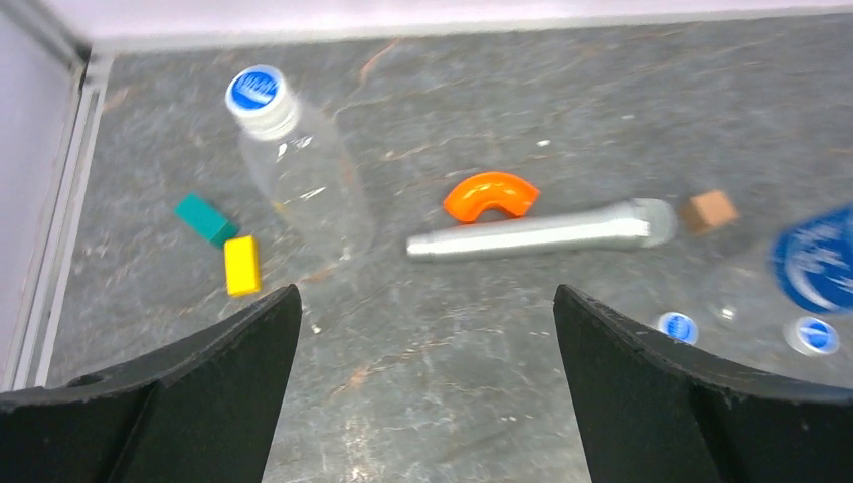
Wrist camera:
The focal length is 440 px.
Reading across the image the way English is read, which one comes earlier, the cap located at x=262, y=103 or the silver metal cylinder located at x=635, y=223? the cap
Compared with panning left, does panning the camera right carry less or more chance of the cap located at x=262, y=103 blocking the middle of the view? less
Suppose a depth sensor read the cap located at x=262, y=103 as exactly as far away as the silver metal cylinder located at x=635, y=223, and the reading for the silver metal cylinder located at x=635, y=223 was accurate. Was the reading for the cap located at x=262, y=103 too high or too low? too high
